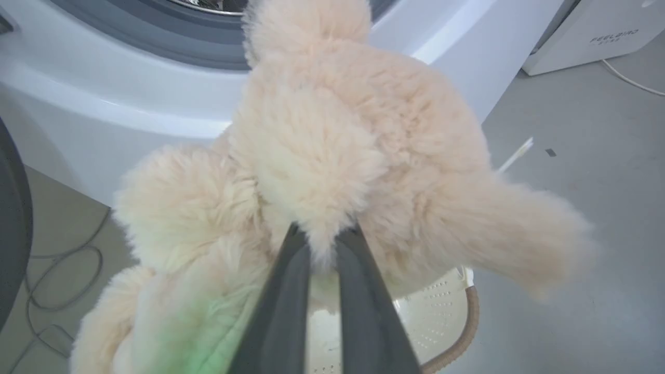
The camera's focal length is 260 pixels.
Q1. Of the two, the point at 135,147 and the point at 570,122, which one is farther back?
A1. point at 570,122

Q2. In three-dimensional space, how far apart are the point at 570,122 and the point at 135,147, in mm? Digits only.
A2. 857

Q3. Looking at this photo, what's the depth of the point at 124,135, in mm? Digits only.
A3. 275

